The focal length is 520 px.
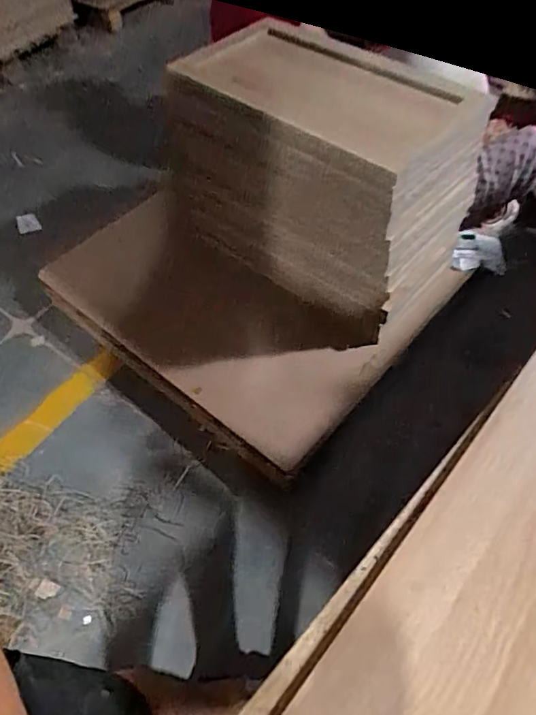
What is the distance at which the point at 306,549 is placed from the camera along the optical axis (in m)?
1.33

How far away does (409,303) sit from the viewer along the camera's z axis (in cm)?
153.3

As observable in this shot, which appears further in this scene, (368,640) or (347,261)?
(347,261)

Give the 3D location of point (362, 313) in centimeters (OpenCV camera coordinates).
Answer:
(26.8, -12.5, 146.6)

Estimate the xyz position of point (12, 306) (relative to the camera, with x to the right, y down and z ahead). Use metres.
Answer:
(-0.910, -0.181, 1.839)

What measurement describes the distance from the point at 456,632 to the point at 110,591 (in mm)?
1048

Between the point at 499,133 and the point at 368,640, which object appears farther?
the point at 499,133

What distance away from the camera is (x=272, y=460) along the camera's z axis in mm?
1376

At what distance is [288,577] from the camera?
1.30 meters

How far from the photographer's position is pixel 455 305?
179.8 centimetres

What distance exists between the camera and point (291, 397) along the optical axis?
1.94 m

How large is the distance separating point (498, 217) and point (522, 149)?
377 mm

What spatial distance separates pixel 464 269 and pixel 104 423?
4.128 ft

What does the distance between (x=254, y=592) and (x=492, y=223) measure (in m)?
1.50

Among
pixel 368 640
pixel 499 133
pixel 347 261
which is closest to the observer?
pixel 368 640

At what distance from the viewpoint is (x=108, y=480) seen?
4.782ft

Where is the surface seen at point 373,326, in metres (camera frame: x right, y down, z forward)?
(0.296, -0.087, 1.454)

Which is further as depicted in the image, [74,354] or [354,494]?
[74,354]

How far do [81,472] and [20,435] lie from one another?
0.804ft

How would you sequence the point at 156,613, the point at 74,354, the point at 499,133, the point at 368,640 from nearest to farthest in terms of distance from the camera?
the point at 368,640
the point at 156,613
the point at 74,354
the point at 499,133

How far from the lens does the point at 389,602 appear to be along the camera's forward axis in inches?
18.55

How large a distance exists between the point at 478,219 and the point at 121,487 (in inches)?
58.97

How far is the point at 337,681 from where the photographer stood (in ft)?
1.46
